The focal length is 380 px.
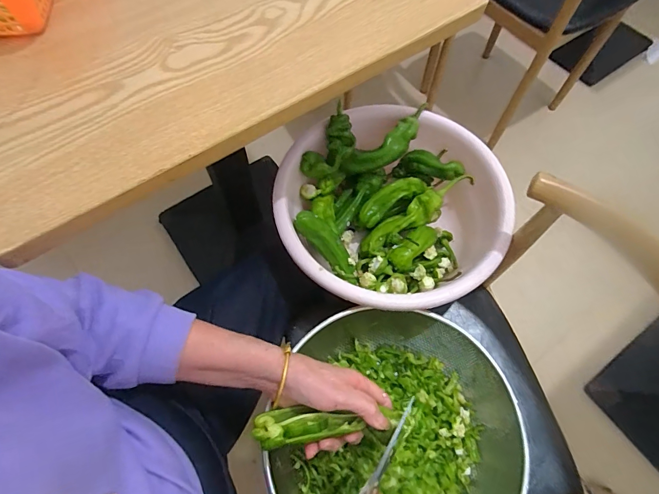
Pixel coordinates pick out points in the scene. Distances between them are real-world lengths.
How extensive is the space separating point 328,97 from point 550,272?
886mm

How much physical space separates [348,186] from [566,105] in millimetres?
1067

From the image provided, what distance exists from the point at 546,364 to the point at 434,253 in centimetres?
62.7

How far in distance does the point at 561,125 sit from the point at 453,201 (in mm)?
880

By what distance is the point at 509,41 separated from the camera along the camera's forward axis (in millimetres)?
1317

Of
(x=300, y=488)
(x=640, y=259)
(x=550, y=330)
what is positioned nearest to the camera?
(x=640, y=259)

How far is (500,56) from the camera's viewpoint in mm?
1368

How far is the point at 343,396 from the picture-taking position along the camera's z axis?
1.158 ft

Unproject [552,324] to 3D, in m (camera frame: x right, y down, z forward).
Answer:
(0.590, 0.206, 1.001)

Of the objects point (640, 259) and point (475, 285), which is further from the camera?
point (475, 285)

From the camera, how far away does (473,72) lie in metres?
1.44

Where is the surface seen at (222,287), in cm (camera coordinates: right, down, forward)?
(-15.7, 5.9, 55.9)

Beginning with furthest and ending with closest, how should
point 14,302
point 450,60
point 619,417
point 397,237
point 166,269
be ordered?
point 450,60 → point 619,417 → point 397,237 → point 166,269 → point 14,302

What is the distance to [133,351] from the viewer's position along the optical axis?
33.7 cm

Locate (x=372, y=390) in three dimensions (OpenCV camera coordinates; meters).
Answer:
(0.044, 0.146, 0.385)

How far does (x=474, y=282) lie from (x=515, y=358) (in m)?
0.19

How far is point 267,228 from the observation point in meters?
0.55

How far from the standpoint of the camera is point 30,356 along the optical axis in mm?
259

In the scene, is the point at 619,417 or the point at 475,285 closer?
the point at 475,285

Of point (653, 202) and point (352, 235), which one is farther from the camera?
point (653, 202)

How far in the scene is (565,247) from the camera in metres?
1.00

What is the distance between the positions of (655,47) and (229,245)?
1.60 metres

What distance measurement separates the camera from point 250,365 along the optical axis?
0.35 metres
